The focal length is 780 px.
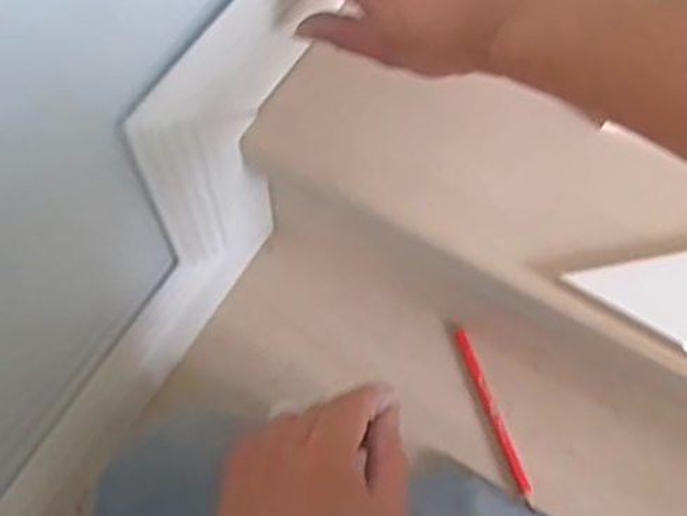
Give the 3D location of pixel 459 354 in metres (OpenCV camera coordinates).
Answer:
(0.096, 0.080, 0.649)

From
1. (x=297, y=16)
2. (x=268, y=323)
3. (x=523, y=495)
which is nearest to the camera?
(x=297, y=16)

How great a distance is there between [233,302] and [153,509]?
27.5cm

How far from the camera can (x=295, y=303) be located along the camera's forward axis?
0.674 meters

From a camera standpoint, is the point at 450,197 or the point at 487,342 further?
the point at 487,342

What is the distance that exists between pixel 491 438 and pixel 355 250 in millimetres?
193

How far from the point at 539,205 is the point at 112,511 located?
320 millimetres

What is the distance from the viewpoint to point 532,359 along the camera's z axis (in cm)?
64.7

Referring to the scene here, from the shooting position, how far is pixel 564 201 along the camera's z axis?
51.2cm

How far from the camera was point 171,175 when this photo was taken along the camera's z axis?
48.4 centimetres

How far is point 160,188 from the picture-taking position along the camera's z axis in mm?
482

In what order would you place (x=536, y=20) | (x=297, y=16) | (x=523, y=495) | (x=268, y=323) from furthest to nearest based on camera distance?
(x=268, y=323) → (x=523, y=495) → (x=297, y=16) → (x=536, y=20)

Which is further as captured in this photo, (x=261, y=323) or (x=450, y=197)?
(x=261, y=323)

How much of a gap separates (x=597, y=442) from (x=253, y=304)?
306 mm

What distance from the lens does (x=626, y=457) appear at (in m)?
0.619

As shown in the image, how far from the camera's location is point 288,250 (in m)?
0.691

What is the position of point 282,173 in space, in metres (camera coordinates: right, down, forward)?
(-0.043, -0.060, 0.549)

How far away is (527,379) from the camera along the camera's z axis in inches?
25.24

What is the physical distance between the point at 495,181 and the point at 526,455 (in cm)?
23.4

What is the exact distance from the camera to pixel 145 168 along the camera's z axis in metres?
0.454

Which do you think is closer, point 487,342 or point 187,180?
point 187,180

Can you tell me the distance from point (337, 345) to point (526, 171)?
233mm

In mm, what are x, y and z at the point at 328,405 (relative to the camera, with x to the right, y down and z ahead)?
(-8, 79, 418)
